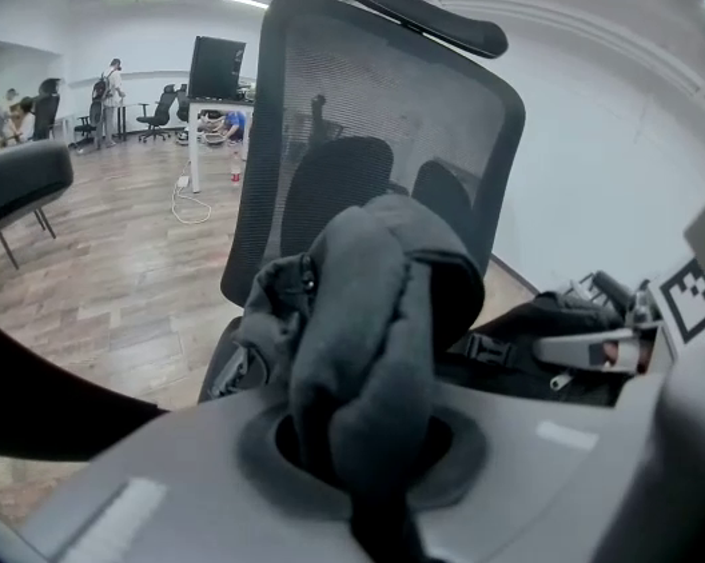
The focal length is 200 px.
The z-distance from the camera to point (x=358, y=162) is 250 mm.
Taking depth into account, point (x=379, y=184) and point (x=453, y=192) are 133 mm apart.
Ranking point (x=379, y=184) and point (x=534, y=210) by depth, the farther comes out as point (x=534, y=210).
